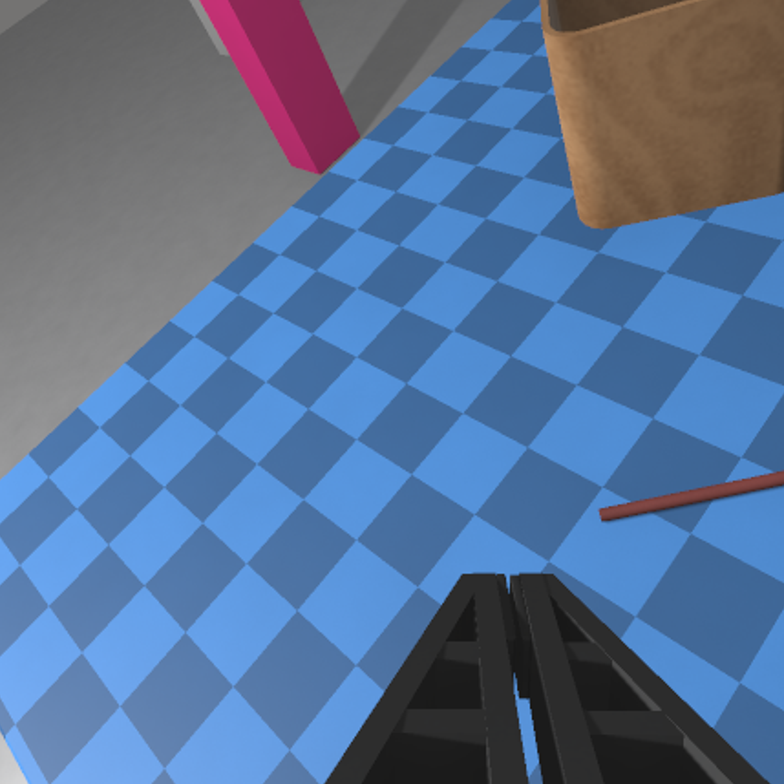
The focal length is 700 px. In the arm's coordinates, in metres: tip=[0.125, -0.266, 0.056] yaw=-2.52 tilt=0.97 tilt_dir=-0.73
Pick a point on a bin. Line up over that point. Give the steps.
Bin: at (680, 81)
Spot straight below the gripper: (596, 742)
Gap right in the image ≈ 0.062 m
Gap up in the image ≈ 0.196 m
Image right, in the arm's axes = (cos(yaw), sin(yaw)) = (cos(-2.52), sin(-2.52)) = (-0.813, -0.582)
Image up, in the arm's axes = (-sin(yaw), cos(yaw)) = (0.582, -0.813)
Move = gap right × image right + gap up × image up = 0.062 × (-0.813, -0.582) + 0.196 × (0.582, -0.813) = (0.064, -0.195) m
Goal = tip + move = (0.125, -0.266) + (0.064, -0.195) = (0.189, -0.461) m
Length of the move = √(0.064² + (-0.195)²) = 0.205 m
Lined up before the move (within 0.02 m)? 0.205 ≥ 0.02, so no
